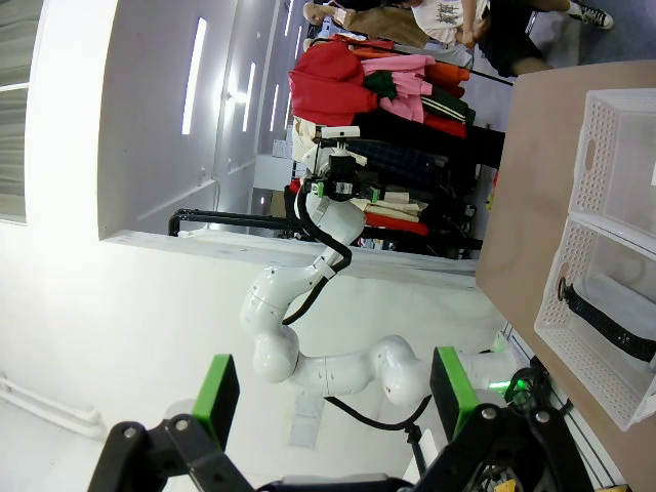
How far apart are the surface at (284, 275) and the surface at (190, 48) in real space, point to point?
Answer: approx 8.7 feet
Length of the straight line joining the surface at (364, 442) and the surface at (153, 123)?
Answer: Best guess: 8.7 feet.
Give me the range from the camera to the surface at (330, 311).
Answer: Somewhere near 6.6 feet.
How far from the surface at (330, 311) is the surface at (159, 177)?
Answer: The distance is about 5.4 feet.
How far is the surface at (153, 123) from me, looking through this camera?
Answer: Somewhere near 7.6 feet.
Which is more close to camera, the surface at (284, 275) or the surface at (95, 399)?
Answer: The surface at (284, 275), it seems.
